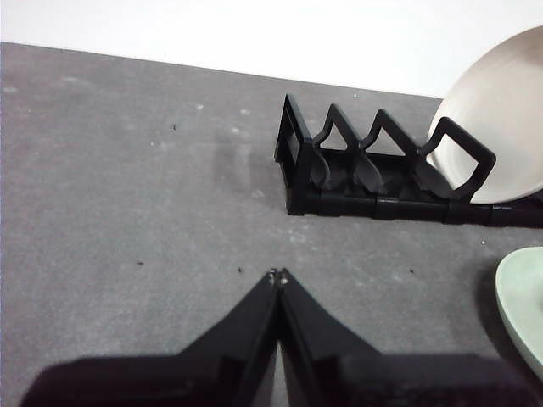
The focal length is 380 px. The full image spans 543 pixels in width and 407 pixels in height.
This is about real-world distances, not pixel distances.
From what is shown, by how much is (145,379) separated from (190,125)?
466 millimetres

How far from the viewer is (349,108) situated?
0.650m

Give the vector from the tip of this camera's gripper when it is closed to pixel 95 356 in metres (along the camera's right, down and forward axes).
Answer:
(-0.104, 0.060, 0.088)

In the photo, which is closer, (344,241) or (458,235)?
(344,241)

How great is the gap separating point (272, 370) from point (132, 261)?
7.81 inches

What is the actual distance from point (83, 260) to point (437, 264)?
28.7 cm

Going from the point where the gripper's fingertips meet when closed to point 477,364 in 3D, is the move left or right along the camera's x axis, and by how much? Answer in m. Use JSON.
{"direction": "right", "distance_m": 0.029}

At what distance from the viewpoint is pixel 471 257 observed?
35.8 cm

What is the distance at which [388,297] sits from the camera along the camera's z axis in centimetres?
29.8

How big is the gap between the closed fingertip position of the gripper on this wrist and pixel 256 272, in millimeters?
166

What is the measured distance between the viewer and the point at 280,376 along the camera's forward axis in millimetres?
229

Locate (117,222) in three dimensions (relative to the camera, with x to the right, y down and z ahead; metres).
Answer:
(-0.131, 0.015, 0.317)

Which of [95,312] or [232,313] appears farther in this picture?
[95,312]

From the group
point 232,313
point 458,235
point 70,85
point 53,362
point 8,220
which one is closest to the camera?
point 232,313

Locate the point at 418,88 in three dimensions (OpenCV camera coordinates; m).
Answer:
(0.289, -0.237, 0.791)

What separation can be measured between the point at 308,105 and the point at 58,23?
1.440 ft

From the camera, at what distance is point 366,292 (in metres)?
0.298

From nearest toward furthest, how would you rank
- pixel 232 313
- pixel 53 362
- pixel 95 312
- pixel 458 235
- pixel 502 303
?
1. pixel 232 313
2. pixel 53 362
3. pixel 95 312
4. pixel 502 303
5. pixel 458 235

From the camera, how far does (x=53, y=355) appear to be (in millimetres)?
217

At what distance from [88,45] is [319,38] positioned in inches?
16.01

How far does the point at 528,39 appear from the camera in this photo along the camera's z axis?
0.416 m

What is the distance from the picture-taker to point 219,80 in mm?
657

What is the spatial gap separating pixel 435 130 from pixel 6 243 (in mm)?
441

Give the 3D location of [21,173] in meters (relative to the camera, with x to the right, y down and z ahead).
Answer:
(-0.231, -0.028, 0.350)

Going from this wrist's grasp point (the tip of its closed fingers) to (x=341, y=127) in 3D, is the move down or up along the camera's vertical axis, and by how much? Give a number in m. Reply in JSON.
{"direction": "up", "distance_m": 0.105}

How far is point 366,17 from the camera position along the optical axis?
2.289 feet

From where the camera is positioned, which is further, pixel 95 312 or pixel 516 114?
pixel 516 114
